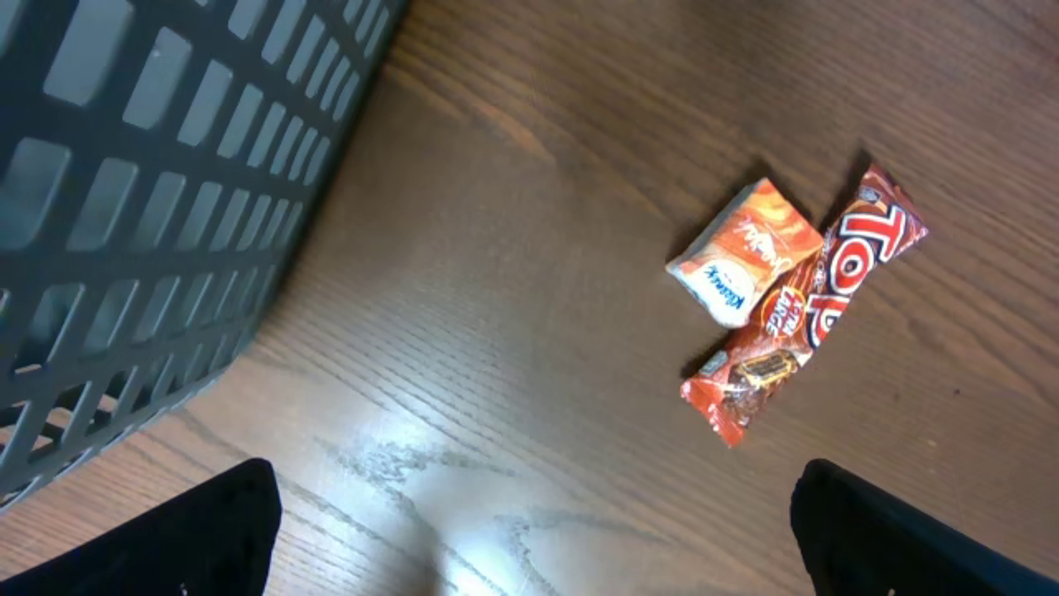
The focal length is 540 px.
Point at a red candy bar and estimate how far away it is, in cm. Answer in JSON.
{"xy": [770, 348], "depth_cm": 31.2}
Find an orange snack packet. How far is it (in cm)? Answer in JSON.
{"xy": [758, 239], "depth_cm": 29.8}
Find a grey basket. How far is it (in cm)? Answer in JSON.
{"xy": [182, 100], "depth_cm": 15.1}
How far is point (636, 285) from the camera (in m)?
0.334
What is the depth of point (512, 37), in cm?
32.6
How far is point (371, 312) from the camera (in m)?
0.335
